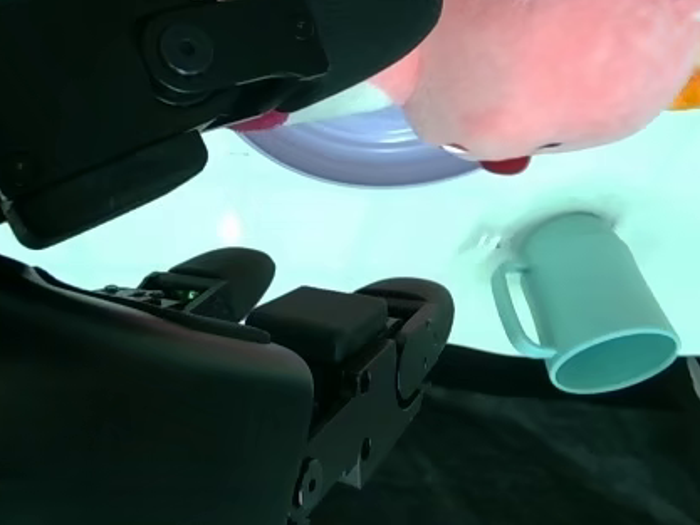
Checking the surface at <538, 389> against the surface at <195, 225>, the one with less depth is the surface at <195, 225>.
The surface at <202, 4> appears at a camera distance of 0.084 meters.
Of the surface at <645, 190> and the surface at <121, 165>, the more remote from the camera is the surface at <645, 190>.
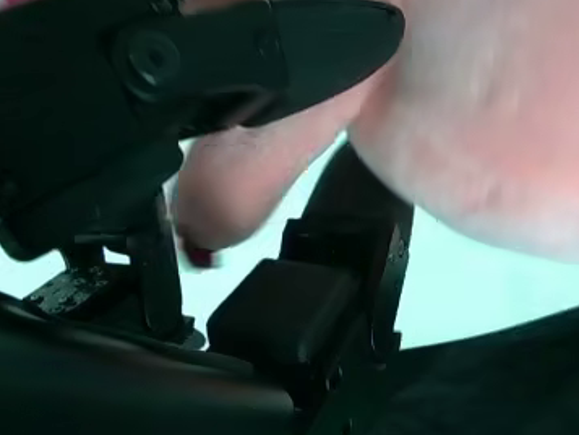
Checking the surface at <552, 385> against the surface at <411, 140>, the one with less depth is the surface at <411, 140>.
The surface at <143, 41> appears at a camera distance of 0.078 meters.
Of the surface at <480, 322> and the surface at <320, 62>, the more remote from the camera is the surface at <480, 322>.
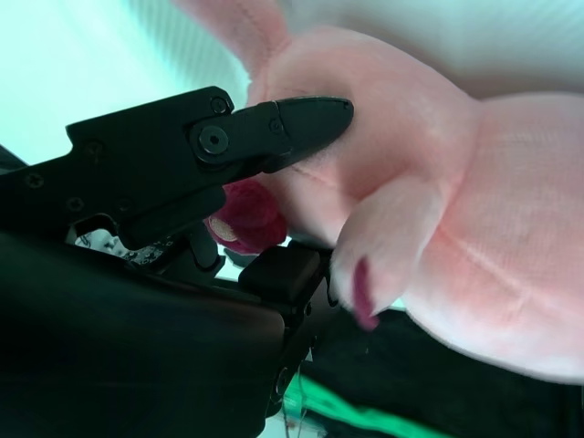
Checking the surface at <465, 154> against the surface at <198, 125>, the one with less depth is the surface at <198, 125>.
The surface at <489, 25> appears at a camera distance of 0.131 meters.
Of the surface at <444, 111> and the surface at <39, 98>, the more remote from the camera is the surface at <39, 98>.
